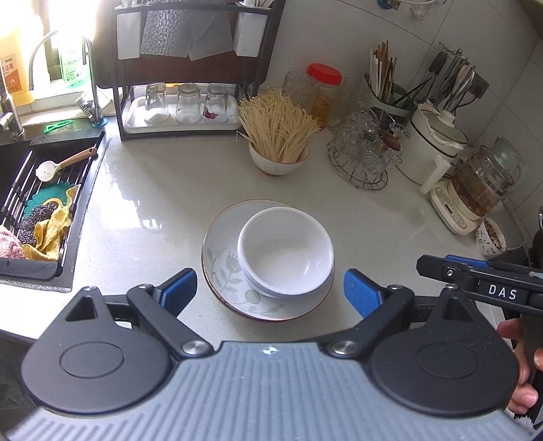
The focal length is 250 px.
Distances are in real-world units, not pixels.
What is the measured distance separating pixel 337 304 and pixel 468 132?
1096 millimetres

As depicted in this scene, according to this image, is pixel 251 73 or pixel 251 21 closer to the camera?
pixel 251 21

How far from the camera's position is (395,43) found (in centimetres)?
54.7

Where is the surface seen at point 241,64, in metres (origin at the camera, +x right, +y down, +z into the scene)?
(-0.067, -0.330, 0.494)

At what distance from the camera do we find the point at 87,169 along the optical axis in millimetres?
423

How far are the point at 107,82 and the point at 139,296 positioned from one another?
22.96 inches

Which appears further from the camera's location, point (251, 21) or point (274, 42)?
point (274, 42)

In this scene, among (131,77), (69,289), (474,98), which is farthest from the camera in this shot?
(474,98)

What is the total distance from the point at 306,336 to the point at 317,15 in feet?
2.22

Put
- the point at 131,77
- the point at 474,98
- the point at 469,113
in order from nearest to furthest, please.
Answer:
the point at 131,77 → the point at 474,98 → the point at 469,113

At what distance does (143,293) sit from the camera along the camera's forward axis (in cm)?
8.8

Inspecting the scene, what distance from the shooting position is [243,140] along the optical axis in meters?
0.56

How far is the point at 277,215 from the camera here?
1.116 feet

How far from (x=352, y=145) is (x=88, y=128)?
2.065ft

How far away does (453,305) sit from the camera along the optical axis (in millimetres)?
76

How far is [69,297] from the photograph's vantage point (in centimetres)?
26.9

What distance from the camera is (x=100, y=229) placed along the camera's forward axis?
1.150 feet

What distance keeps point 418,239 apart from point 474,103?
2.545ft

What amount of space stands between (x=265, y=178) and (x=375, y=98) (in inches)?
15.10

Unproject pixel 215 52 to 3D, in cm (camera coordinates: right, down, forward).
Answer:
(-10.8, -31.0, 41.2)

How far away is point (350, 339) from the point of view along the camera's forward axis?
0.205 feet

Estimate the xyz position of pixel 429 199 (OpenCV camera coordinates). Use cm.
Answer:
(44.5, -3.7, 61.7)

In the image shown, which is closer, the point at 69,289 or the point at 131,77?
the point at 69,289
